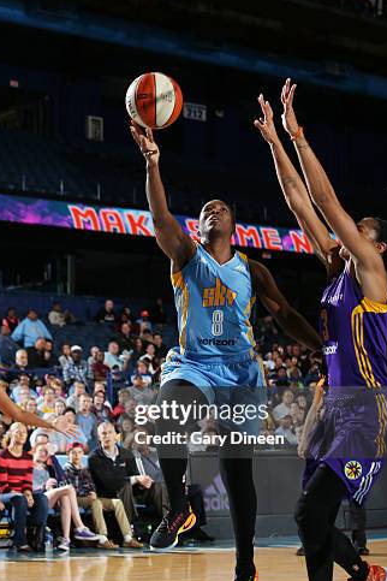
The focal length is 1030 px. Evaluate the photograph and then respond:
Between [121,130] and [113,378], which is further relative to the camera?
[121,130]

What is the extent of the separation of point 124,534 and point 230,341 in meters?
7.75

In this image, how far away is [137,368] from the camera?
1863 cm

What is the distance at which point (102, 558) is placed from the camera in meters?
12.0

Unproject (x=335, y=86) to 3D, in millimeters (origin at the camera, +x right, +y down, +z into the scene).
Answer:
(4023, -5773, 29153)

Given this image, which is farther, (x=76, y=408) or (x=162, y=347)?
(x=162, y=347)

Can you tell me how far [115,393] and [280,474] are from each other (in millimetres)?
3979

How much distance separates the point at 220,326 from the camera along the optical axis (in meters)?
5.97

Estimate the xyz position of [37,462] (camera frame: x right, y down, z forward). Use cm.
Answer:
(-197, 218, 1297)

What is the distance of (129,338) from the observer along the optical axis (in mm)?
21270

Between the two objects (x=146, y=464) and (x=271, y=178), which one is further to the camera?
(x=271, y=178)

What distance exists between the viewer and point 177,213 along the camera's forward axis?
1013 inches

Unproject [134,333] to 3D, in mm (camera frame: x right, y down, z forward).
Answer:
(-1287, 936, 22193)

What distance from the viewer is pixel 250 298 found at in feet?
20.1

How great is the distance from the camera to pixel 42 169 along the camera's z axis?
83.7ft

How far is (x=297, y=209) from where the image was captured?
5.97 m

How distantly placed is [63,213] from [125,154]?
4656 millimetres

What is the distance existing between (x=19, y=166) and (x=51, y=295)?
3.26 m

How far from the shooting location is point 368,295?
545 centimetres

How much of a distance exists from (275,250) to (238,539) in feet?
71.0

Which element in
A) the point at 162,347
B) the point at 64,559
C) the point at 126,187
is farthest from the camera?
the point at 126,187

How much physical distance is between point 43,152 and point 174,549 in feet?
49.0

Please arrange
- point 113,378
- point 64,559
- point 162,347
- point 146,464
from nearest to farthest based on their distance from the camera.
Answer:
point 64,559 < point 146,464 < point 113,378 < point 162,347
